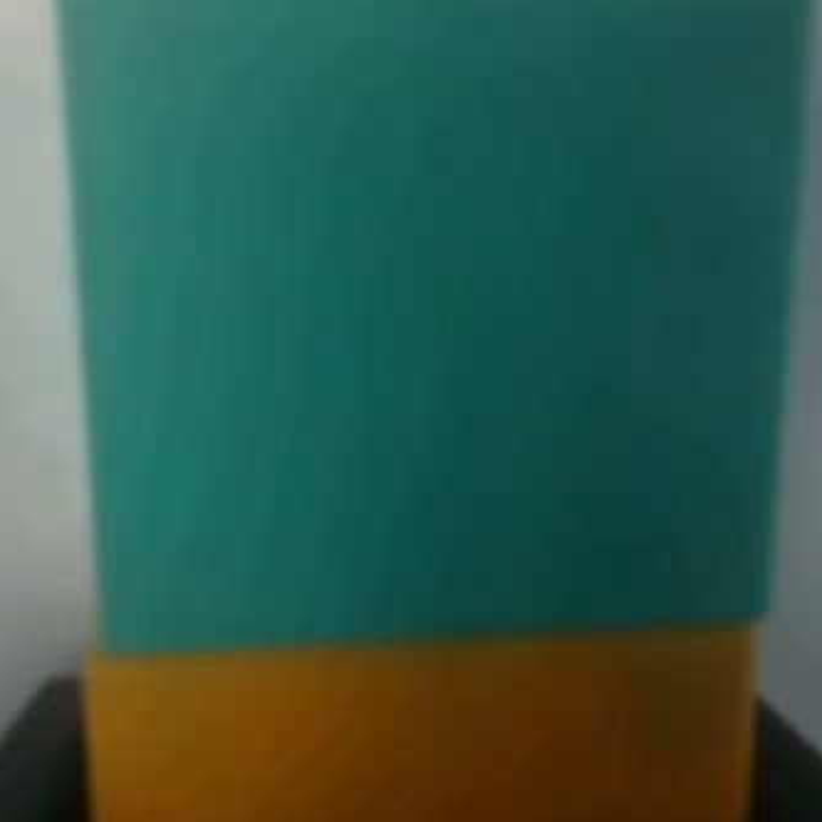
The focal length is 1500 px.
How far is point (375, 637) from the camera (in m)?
0.10
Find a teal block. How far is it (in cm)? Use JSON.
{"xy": [432, 206], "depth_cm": 9.0}
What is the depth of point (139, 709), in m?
0.10
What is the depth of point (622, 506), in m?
0.10
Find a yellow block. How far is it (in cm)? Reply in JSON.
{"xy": [531, 800], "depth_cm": 10.2}
